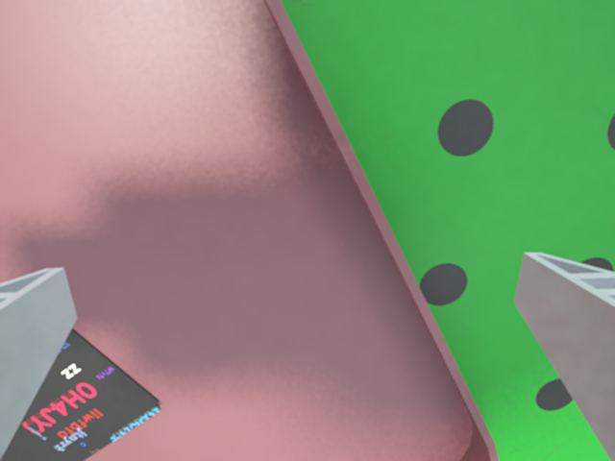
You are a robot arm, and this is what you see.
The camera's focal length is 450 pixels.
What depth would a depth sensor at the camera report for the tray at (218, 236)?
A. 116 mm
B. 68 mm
A. 116 mm
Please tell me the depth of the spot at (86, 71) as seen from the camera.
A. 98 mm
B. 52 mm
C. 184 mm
A. 98 mm
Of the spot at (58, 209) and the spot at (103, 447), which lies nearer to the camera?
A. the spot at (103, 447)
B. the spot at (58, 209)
B. the spot at (58, 209)
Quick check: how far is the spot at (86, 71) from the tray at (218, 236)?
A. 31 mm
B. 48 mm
B. 48 mm
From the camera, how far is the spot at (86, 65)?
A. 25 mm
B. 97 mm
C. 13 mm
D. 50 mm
B. 97 mm
